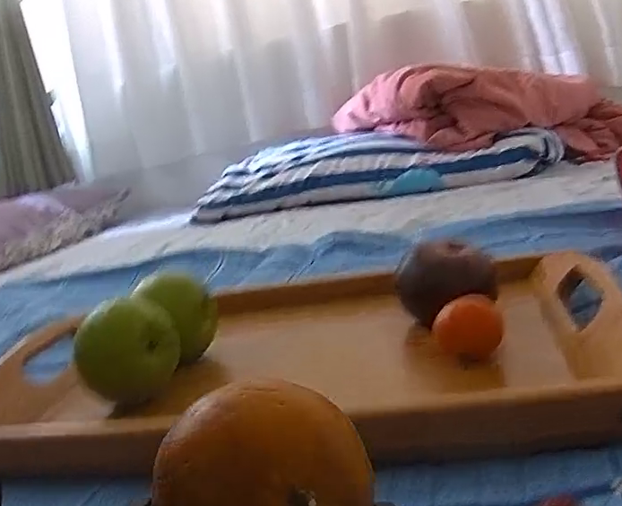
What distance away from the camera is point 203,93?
177.7cm

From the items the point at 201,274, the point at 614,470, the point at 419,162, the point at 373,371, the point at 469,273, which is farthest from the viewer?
the point at 419,162

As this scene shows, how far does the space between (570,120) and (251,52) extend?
2.754ft

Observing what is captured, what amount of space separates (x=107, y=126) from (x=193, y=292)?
1582mm

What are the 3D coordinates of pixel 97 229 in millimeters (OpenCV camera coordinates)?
(-548, -70, 1674)

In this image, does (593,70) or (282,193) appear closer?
(282,193)

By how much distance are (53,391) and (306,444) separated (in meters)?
0.315

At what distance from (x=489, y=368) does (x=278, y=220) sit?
0.837 m

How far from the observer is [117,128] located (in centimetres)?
184.5

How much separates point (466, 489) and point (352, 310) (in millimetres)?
231

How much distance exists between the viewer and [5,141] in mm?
1669

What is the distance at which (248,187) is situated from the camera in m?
1.274

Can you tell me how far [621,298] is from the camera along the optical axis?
0.295m

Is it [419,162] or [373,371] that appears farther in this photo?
[419,162]

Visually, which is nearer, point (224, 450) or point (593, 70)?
point (224, 450)

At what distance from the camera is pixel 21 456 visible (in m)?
0.284

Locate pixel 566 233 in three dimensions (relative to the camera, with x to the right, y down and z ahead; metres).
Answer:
(0.234, -0.023, 0.584)

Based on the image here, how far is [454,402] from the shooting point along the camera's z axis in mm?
245

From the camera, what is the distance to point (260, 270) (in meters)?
0.648

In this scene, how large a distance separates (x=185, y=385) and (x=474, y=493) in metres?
0.197

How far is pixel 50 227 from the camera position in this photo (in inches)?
59.43

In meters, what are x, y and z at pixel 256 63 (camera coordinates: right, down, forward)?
(-0.137, -0.507, 1.735)

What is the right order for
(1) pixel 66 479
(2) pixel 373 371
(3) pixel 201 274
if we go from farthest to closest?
(3) pixel 201 274 → (2) pixel 373 371 → (1) pixel 66 479
